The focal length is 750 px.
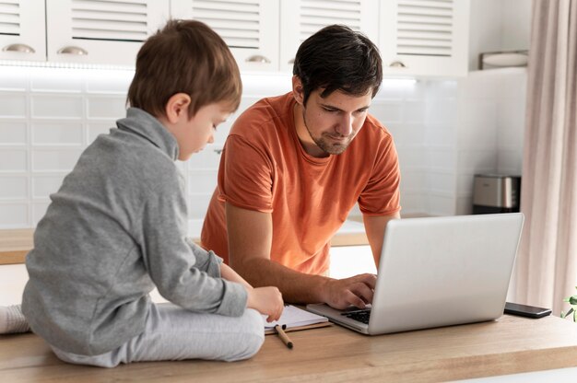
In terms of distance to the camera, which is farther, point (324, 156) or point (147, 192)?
point (324, 156)

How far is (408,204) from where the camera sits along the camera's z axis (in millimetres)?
4336

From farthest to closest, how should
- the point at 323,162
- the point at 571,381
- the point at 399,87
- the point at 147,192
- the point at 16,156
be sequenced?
the point at 399,87, the point at 16,156, the point at 323,162, the point at 571,381, the point at 147,192

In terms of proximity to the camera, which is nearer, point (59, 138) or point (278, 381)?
point (278, 381)

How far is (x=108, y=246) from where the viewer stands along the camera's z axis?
3.77 feet

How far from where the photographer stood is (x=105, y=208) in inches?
44.8

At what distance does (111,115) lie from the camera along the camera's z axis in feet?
12.0

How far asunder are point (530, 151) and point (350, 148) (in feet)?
6.27

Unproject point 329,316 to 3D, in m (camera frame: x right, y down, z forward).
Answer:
(0.09, 0.26, 1.57)

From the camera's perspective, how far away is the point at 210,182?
3883 millimetres

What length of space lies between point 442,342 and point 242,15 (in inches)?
93.8

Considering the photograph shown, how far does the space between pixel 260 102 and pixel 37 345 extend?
3.19 ft

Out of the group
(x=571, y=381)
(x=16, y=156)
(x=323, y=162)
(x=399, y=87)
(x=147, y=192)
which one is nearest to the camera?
(x=147, y=192)

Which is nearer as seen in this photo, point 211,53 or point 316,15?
point 211,53

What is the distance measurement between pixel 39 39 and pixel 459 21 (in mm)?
2131

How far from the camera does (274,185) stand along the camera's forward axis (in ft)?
6.45

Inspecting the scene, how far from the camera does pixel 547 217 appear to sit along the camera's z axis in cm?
356

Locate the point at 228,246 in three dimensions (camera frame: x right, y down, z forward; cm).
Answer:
(-17, 15, 204)

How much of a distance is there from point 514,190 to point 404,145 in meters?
0.72

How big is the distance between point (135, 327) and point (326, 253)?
4.05 feet

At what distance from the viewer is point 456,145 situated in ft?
13.4

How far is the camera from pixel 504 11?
416 cm

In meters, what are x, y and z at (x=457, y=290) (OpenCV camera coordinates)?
(0.34, 0.20, 1.50)
